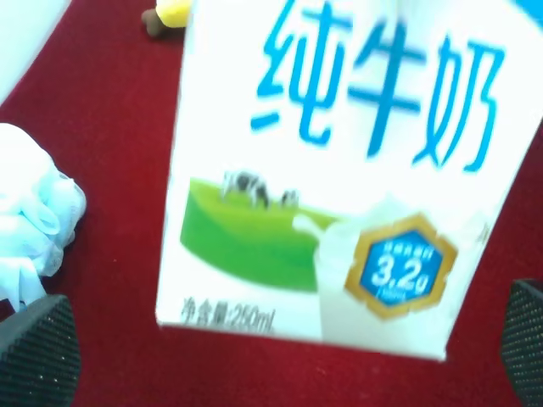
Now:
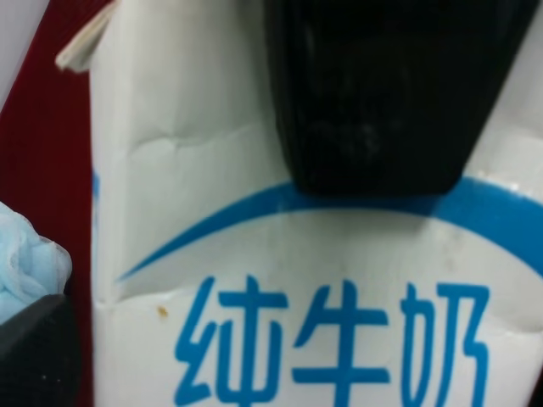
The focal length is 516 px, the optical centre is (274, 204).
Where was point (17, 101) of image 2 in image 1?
[53, 49]
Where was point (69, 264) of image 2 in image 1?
[84, 203]
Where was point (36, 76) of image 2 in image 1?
[75, 29]
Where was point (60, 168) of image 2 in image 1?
[86, 115]
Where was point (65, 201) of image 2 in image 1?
[87, 146]
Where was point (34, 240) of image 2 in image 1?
[54, 174]
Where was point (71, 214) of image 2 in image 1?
[91, 159]
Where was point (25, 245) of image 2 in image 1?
[46, 176]
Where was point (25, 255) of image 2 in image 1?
[44, 185]
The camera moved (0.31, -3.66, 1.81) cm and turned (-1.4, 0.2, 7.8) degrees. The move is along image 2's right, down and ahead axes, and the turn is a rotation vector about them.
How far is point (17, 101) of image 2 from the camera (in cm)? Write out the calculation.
Match in image 1: (53, 49)
Lens distortion: small
Without the rotation = (53, 49) rotated by (1.4, -0.2, -7.8) degrees = (29, 67)
Shift in y = 67 − 101 = -34 px
Pixels from centre = 67 − 204 = -137 px
Depth = (focal length × move down − pixels from centre × move ahead) / shift = (516 × (-3.66) − (-137) × 1.81) / (-34) = (-1888.56 − (-247.97)) / (-34) = -1640.59 / (-34) = 48.3 cm
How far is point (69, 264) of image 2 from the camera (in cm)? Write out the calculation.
Match in image 1: (84, 203)
Lens distortion: small
Without the rotation = (84, 203) rotated by (1.4, -0.2, -7.8) degrees = (83, 216)
Shift in y = 216 − 264 = -48 px
Pixels from centre = 216 − 204 = 12 px
Depth = (focal length × move down − pixels from centre × move ahead) / shift = (516 × (-3.66) − 12 × 1.81) / (-48) = (-1888.56 − 21.72) / (-48) = -1910.28 / (-48) = 39.8 cm
